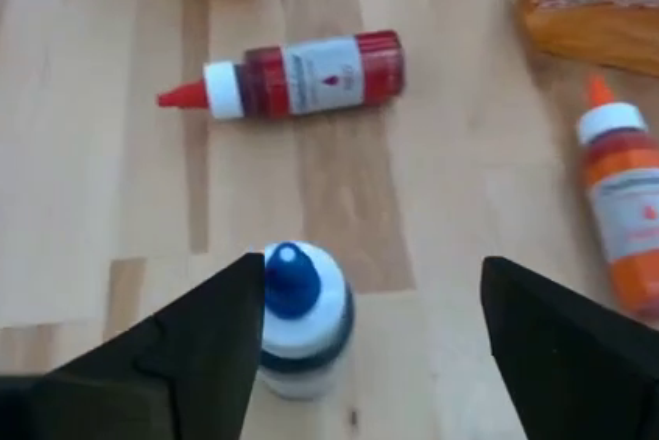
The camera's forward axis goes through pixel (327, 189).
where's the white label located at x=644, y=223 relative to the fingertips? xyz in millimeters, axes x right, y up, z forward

119, 5, 96

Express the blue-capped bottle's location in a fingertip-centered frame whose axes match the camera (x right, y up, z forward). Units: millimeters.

-15, -7, 14

